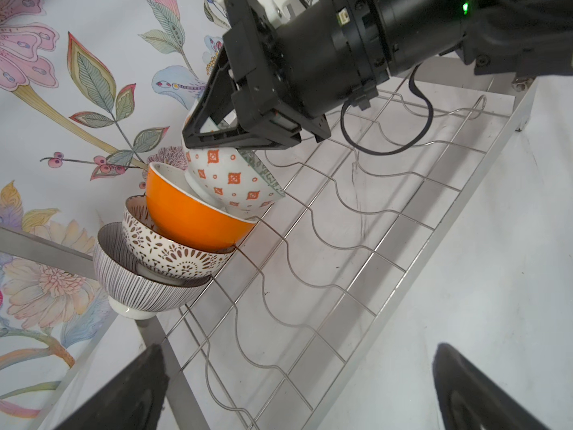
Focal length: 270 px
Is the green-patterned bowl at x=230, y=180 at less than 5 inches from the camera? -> No
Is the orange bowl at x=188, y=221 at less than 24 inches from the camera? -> Yes
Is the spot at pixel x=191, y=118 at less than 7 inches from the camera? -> No
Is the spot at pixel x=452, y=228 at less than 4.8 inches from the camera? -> No
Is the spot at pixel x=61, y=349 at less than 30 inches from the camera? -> Yes
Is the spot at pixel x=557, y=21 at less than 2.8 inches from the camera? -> No
